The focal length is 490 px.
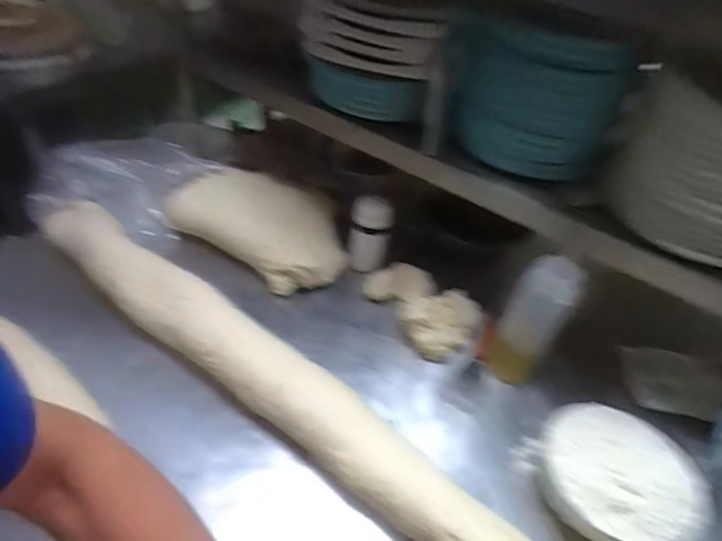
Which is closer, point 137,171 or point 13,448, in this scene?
point 13,448

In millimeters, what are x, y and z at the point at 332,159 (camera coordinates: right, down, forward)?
(-62, -238, 1058)

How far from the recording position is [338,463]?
0.656 metres

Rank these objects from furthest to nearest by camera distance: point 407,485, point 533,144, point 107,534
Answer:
point 533,144 > point 407,485 > point 107,534

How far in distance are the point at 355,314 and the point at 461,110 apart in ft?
1.310

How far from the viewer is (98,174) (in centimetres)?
108.9

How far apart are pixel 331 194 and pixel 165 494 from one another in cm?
81.1

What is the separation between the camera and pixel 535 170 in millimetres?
818

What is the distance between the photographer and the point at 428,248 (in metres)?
0.986

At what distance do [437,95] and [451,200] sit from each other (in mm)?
192

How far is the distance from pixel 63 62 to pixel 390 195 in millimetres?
1364

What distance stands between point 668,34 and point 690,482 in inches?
22.80

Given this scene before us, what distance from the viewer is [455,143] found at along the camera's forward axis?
0.842m

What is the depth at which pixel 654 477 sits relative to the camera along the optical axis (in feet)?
2.114

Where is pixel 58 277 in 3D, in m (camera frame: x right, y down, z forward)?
(-1.042, 0.023, 1.646)

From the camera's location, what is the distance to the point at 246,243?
3.465 feet

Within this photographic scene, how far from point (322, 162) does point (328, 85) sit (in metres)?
0.225

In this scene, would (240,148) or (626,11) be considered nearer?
(626,11)

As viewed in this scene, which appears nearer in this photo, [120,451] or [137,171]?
[120,451]

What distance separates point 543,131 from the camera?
0.788m

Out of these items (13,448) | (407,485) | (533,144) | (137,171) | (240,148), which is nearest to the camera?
(13,448)

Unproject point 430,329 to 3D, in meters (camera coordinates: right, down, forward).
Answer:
(0.119, 0.104, 0.866)

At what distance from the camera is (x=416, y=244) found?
0.980m
